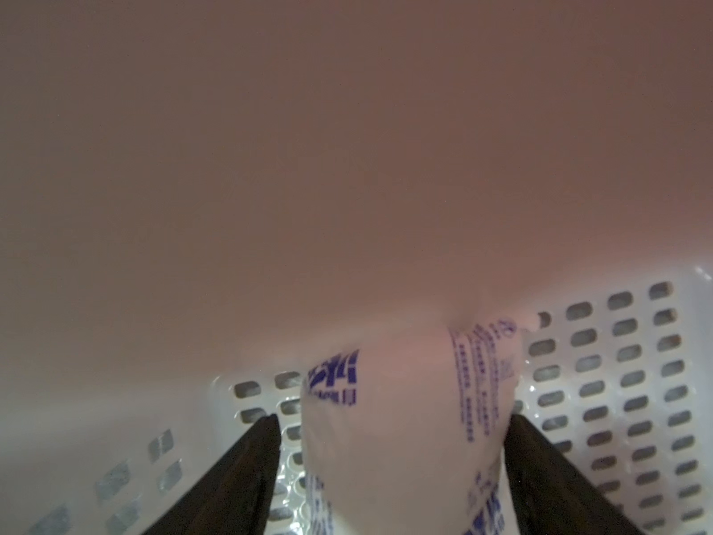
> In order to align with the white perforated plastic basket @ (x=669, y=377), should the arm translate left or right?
From what I can see, right.
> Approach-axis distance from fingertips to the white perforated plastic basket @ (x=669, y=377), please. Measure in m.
0.023 m from the fingertips.
